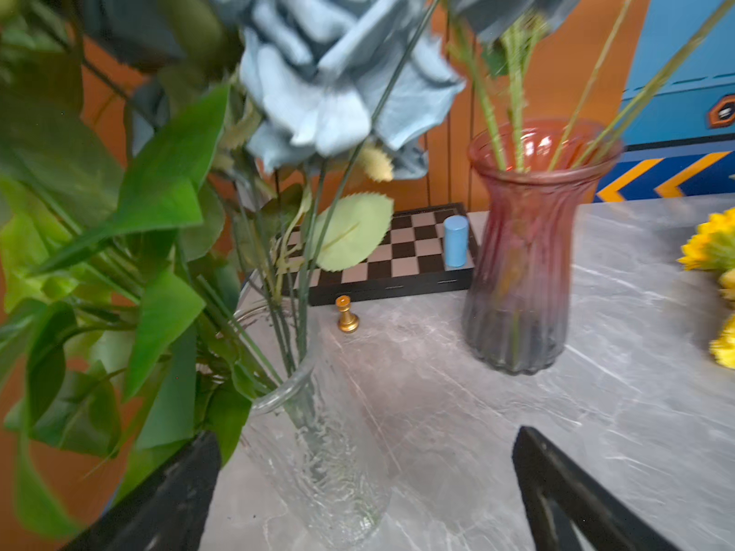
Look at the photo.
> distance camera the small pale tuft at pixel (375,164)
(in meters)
~0.135 meters
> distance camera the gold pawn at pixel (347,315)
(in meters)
~0.404 meters
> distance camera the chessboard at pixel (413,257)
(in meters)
~0.436 meters
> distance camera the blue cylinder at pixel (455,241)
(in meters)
~0.384 meters
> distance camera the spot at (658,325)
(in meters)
~0.337 meters
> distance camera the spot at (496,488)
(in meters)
~0.262 meters
